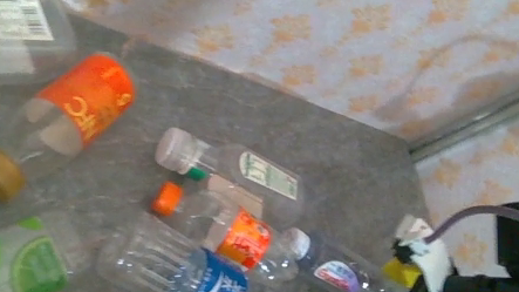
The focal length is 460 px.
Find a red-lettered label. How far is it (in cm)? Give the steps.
Location: (244, 245)
Edge pixels: (229, 230), (266, 250)
Span in the image = √((266 − 229)² + (250 − 230)²) = 42 px
Real span ≈ 4.2 cm
Distance from the camera = focal length × real span / span in the image = 460 × 4.2 / 42 = 46.0 cm
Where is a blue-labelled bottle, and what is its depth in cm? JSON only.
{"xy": [148, 257], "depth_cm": 35.9}
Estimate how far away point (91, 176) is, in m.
0.422
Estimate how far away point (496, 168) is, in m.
0.755
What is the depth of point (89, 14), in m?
0.493
